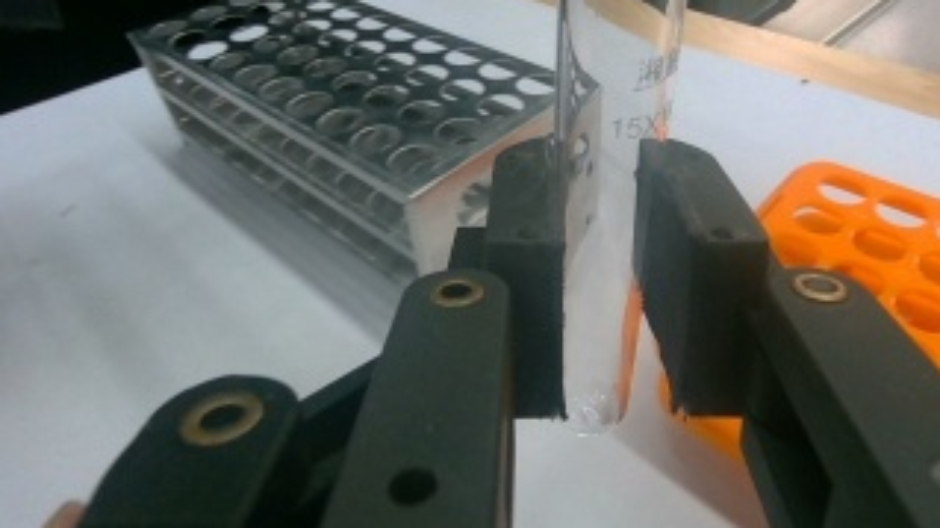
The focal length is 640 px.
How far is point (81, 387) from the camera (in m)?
0.252
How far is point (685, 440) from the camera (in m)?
0.224
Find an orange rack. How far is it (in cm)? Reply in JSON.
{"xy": [850, 222], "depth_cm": 23.5}
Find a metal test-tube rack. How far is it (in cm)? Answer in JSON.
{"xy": [360, 107], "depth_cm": 26.9}
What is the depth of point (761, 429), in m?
0.076
